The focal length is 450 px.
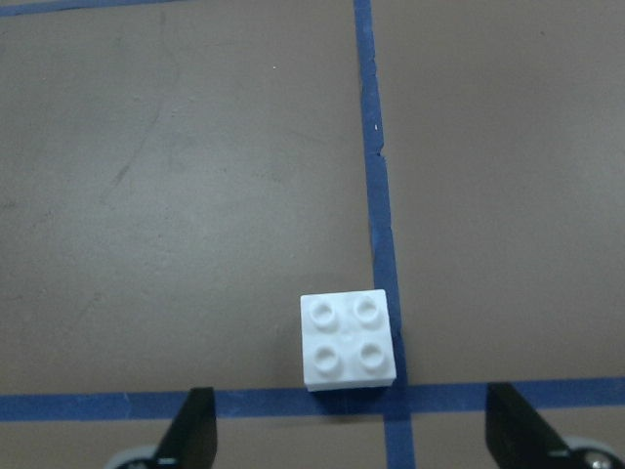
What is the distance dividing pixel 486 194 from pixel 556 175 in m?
0.034

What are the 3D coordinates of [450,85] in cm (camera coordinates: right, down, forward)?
(7.0, -7.7, 23.4)

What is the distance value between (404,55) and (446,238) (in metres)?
0.111

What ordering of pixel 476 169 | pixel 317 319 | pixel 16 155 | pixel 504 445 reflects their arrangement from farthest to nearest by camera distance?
pixel 16 155, pixel 476 169, pixel 317 319, pixel 504 445

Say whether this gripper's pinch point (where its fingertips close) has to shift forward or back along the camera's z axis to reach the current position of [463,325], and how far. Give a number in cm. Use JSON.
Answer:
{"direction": "forward", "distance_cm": 2.0}

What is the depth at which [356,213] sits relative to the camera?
20.5 centimetres

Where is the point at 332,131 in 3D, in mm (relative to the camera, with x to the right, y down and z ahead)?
(9, -51, 227)

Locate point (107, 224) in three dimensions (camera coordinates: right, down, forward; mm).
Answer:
(-97, -5, 213)

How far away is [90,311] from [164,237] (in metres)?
0.044

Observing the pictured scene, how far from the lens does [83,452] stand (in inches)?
6.66

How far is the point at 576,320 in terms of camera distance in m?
0.177

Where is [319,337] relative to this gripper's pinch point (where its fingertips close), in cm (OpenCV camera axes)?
(-1.0, -2.1, 0.1)

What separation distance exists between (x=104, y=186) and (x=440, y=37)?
193 mm

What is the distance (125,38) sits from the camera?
268mm

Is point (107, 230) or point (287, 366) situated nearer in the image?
point (287, 366)

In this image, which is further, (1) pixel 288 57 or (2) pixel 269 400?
(1) pixel 288 57

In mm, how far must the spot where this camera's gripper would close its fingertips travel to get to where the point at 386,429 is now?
20

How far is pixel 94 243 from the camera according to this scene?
0.209 metres

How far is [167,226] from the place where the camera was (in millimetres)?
210

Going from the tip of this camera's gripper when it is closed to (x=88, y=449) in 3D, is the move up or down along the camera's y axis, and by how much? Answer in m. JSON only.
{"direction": "down", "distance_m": 0.023}

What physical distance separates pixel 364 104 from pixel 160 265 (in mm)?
128

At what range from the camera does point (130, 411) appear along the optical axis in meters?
0.175

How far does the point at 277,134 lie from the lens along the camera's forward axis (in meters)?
0.228

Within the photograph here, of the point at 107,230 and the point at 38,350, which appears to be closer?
the point at 38,350

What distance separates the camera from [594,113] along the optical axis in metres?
0.220

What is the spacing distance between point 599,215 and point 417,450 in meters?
0.126

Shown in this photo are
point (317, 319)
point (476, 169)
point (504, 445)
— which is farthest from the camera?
point (476, 169)
